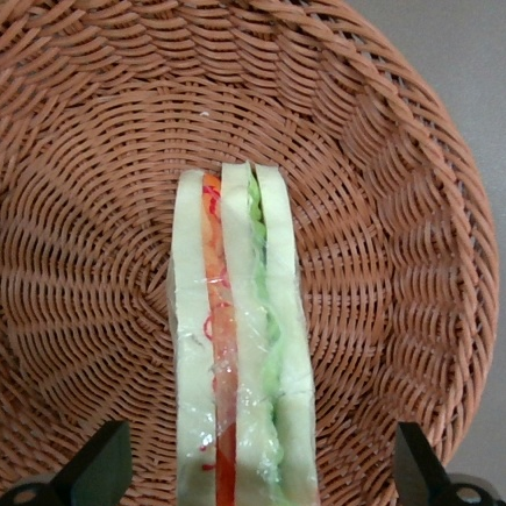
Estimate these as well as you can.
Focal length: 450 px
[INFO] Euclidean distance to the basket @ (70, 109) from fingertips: 7.4 in
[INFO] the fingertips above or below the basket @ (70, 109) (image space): below
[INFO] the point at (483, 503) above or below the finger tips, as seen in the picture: below
